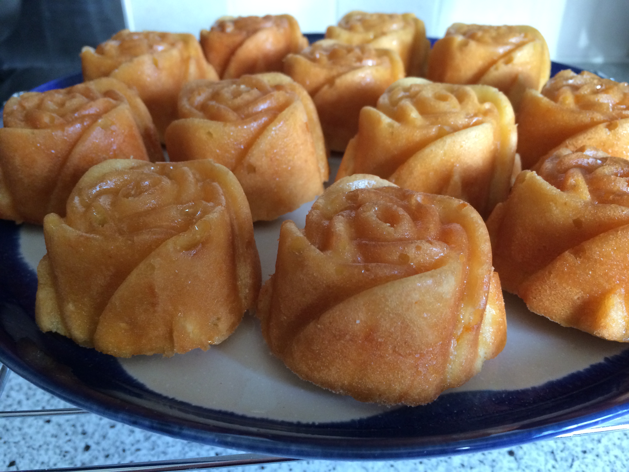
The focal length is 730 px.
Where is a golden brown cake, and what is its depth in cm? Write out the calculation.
Pixel: (383, 293)
Edge pixels: (265, 286), (502, 303)
Apparent span = sqrt((502 - 265)**2 + (303 - 286)**2) = 238 px
Actual span ~ 6.2 cm
Distance from the camera = focal length * actual span / apparent span = 730 * 6.2 / 238 = 19.0 cm
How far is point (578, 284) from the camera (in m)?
0.208
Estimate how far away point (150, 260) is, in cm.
19.5
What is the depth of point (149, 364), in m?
0.206
